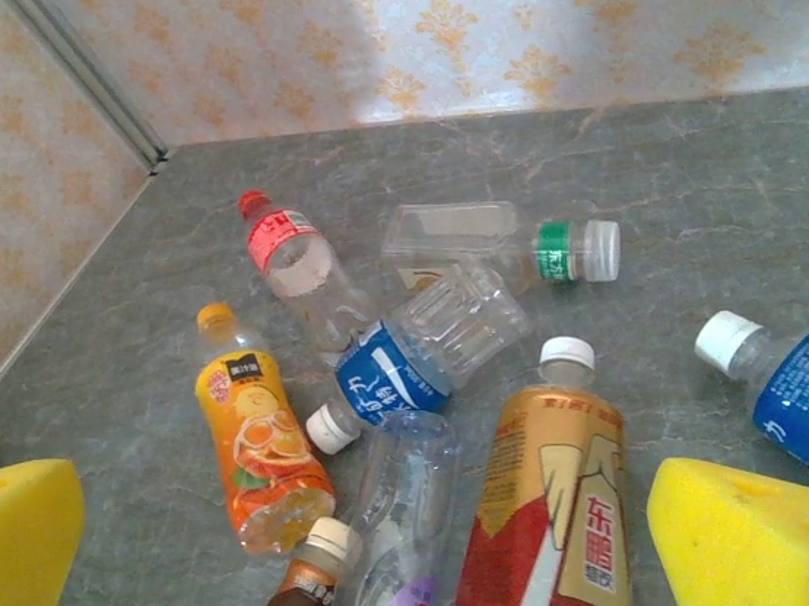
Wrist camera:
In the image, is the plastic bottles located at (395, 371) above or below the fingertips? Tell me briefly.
The plastic bottles located at (395, 371) appears above the fingertips in the image.

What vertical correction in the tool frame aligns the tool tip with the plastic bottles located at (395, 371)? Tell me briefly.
Shift 0.134 meters down.

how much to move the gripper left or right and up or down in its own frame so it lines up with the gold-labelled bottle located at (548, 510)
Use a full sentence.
It's 0.084 meters right and 0.140 meters down in the gripper's frame.

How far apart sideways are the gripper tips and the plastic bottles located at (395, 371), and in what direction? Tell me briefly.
From here, 0.019 meters right.

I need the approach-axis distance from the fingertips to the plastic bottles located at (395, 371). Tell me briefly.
Something like 0.217 meters.

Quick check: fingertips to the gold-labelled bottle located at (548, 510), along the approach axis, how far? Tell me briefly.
Roughly 0.117 meters ahead of the tips.

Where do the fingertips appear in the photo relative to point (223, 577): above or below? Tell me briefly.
In the photo, the fingertips are above point (223, 577).

